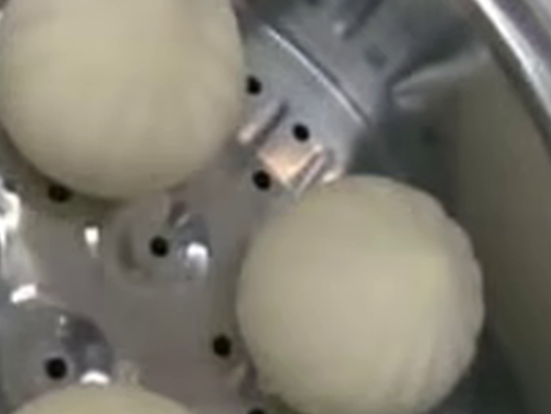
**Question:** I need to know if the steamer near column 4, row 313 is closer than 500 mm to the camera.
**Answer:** yes

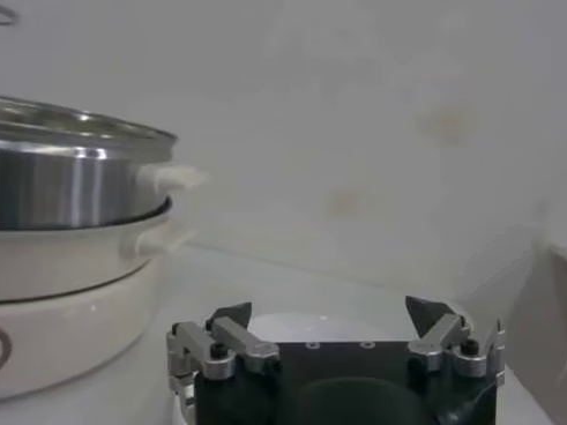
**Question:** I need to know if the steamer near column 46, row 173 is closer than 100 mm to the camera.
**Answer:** no

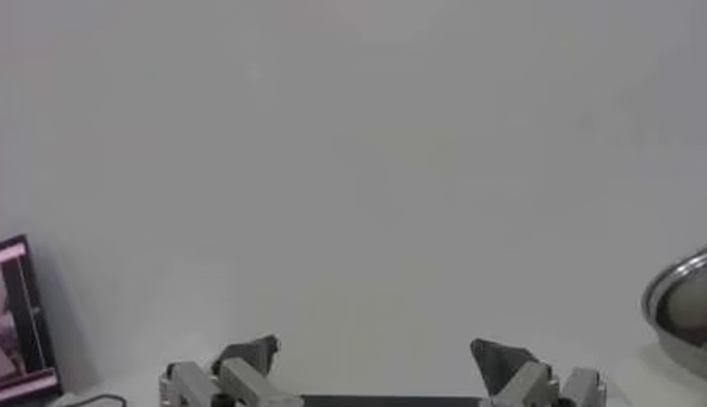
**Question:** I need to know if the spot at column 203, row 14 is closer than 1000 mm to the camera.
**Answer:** yes

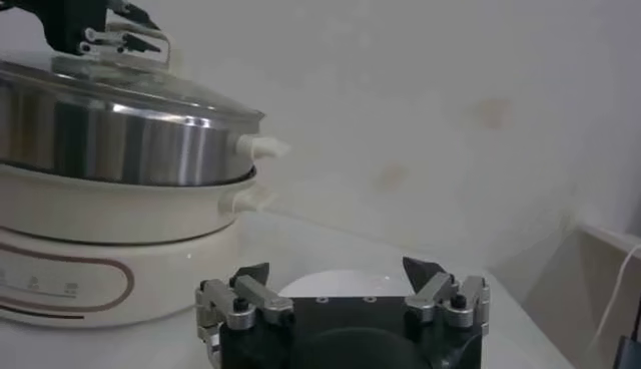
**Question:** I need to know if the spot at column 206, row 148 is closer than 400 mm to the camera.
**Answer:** yes

